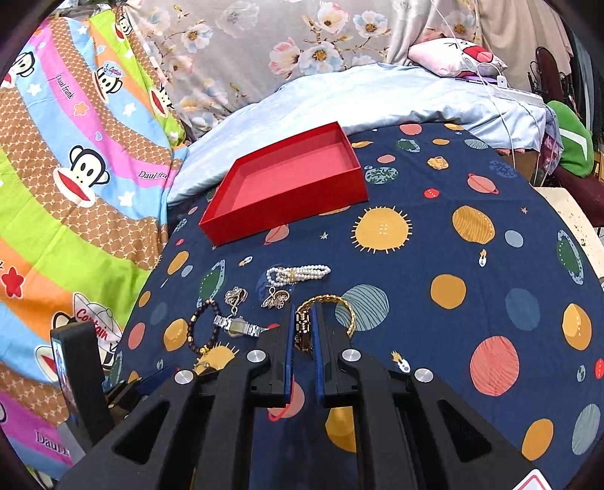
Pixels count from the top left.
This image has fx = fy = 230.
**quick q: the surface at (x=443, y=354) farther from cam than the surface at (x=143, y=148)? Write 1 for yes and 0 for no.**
0

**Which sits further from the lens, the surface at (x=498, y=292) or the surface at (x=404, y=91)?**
surface at (x=404, y=91)

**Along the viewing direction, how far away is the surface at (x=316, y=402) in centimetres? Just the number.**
15.7

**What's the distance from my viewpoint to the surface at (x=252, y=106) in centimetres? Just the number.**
100.6

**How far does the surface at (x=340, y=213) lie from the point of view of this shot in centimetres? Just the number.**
29.3

